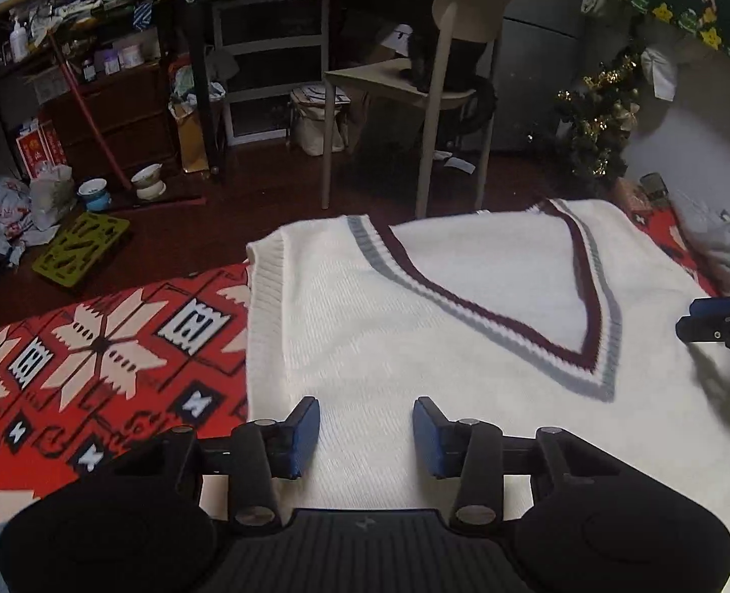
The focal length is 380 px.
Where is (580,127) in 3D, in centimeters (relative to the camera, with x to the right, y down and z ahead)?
(80.7, -65.2, 115.4)

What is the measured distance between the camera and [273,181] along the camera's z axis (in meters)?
1.266

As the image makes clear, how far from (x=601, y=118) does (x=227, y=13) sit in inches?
57.26

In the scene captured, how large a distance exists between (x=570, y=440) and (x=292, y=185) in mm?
1266

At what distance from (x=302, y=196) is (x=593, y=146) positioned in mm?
1092

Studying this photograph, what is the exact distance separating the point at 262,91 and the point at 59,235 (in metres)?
0.985

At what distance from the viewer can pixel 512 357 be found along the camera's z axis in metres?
0.190

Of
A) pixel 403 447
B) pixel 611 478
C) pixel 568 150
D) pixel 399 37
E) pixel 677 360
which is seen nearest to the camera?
pixel 611 478

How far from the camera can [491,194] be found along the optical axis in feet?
4.068

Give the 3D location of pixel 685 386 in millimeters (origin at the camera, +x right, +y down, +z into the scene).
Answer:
(211, 55, 175)

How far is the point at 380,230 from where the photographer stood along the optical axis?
0.256m

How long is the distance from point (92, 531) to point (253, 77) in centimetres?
160.4

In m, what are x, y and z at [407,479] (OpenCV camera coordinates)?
(0.018, 0.076, 0.143)

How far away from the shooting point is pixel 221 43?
1153 millimetres

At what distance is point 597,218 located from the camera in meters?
0.296

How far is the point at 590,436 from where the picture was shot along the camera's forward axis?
0.157 metres

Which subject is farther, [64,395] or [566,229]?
[566,229]

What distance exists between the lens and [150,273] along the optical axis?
3.070 ft

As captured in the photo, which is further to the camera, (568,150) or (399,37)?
(568,150)

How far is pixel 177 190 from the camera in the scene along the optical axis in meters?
1.232

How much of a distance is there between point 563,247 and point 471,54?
719 millimetres

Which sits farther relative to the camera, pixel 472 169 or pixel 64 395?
pixel 472 169

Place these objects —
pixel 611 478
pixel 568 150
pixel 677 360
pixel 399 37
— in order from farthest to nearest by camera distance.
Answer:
pixel 568 150, pixel 399 37, pixel 677 360, pixel 611 478
